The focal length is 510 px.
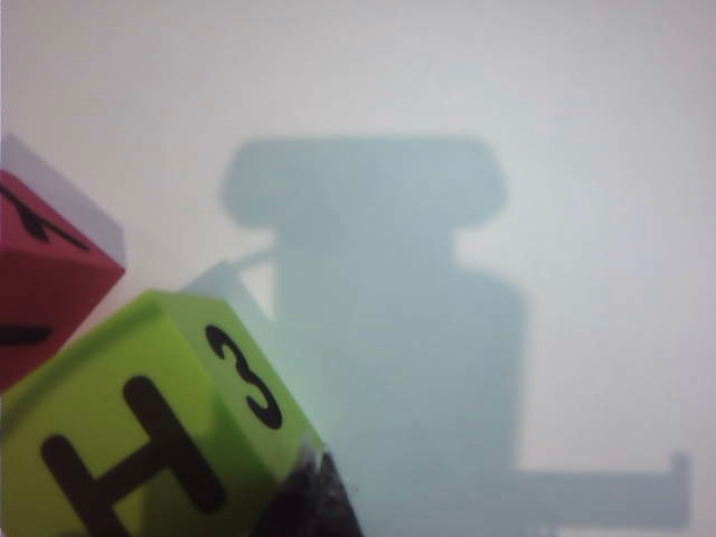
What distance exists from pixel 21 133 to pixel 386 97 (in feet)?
0.383

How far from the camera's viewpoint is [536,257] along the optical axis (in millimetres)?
151

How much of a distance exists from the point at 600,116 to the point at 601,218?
3.2cm

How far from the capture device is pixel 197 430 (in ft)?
0.324

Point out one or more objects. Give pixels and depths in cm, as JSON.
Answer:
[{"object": "green block", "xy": [145, 437], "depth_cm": 9.9}]

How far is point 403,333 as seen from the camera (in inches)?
5.92

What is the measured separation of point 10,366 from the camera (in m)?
0.134

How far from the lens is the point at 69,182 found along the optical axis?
16.0 centimetres

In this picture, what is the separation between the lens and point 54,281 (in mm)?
128

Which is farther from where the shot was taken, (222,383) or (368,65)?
(368,65)

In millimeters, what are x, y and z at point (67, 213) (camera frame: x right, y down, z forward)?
(-92, -17, 159)

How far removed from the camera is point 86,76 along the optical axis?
0.164 meters

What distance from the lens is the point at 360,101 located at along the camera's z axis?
0.159m

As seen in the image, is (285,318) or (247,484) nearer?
(247,484)

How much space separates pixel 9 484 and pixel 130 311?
0.041 metres

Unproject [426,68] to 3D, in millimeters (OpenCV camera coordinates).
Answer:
(19, -62, 160)

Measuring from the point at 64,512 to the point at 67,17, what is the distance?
152 millimetres
